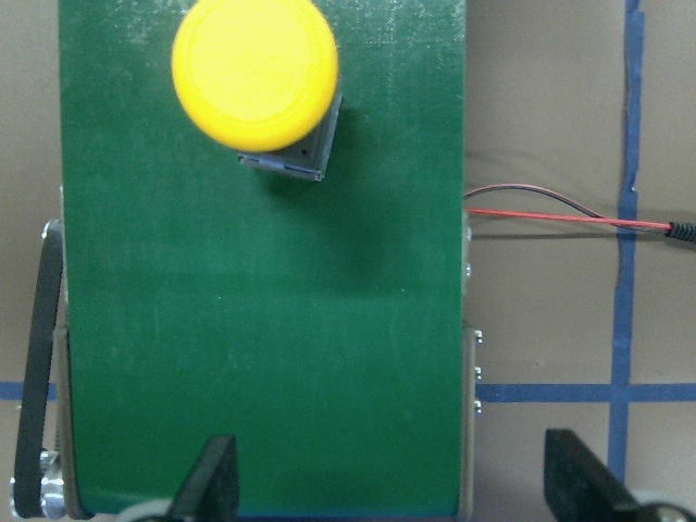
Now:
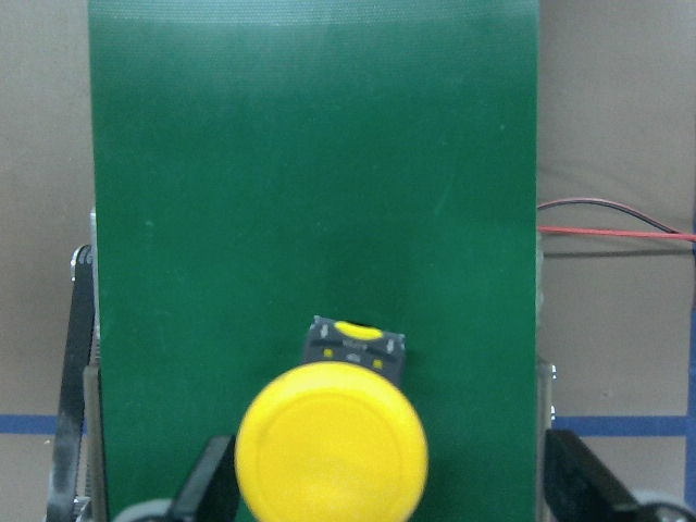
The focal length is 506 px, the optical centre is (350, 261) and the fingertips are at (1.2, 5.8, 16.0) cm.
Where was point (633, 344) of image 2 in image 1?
[562, 318]
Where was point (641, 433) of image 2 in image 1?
[569, 399]
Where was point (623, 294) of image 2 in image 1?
[553, 273]
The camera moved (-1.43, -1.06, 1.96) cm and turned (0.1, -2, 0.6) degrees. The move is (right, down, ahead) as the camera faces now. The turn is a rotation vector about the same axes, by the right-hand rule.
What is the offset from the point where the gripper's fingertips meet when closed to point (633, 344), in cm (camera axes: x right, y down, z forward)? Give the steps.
Same point in image 1: (562, 318)
Lens distortion: small
Without the rotation = (562, 318) rotated by (-0.1, 2, -0.6) degrees = (584, 317)
Shift in x = 584 - 633 = -49 px
Pixels from centre = 584 - 350 = 234 px
Depth = (focal length · move right - pixels from centre · move ahead) / shift = (506 · (-1.43) - 234 · 1.96) / (-49) = (-723.58 - 458.64) / (-49) = -1182.22 / (-49) = 24.1 cm
Right of the camera = (x - centre x) · depth / focal length = (633 - 350) · 24.1 / 506 = 13.5 cm
Down from the camera = (y - centre y) · depth / focal length = (344 - 261) · 24.1 / 506 = 4.0 cm
From the fingertips = (right, down, depth) - fingertips = (13.5, 4.0, 24.1) - (1.2, 5.8, 16.0) = (12.3, -1.8, 8.1) cm
Between the fingers? no
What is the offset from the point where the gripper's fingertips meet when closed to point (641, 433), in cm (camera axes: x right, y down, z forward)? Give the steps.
Same point in image 1: (569, 399)
Lens distortion: small
Without the rotation = (569, 399) rotated by (-0.1, 2, -0.6) degrees = (592, 400)
Shift in x = 592 - 641 = -49 px
Pixels from centre = 592 - 350 = 242 px
Depth = (focal length · move right - pixels from centre · move ahead) / shift = (506 · (-1.43) - 242 · 1.96) / (-49) = (-723.58 - 474.32) / (-49) = -1197.9 / (-49) = 24.4 cm
Right of the camera = (x - centre x) · depth / focal length = (641 - 350) · 24.4 / 506 = 14.0 cm
Down from the camera = (y - centre y) · depth / focal length = (433 - 261) · 24.4 / 506 = 8.3 cm
From the fingertips = (right, down, depth) - fingertips = (14.0, 8.3, 24.4) - (1.2, 5.8, 16.0) = (12.8, 2.5, 8.4) cm
Between the fingers? no
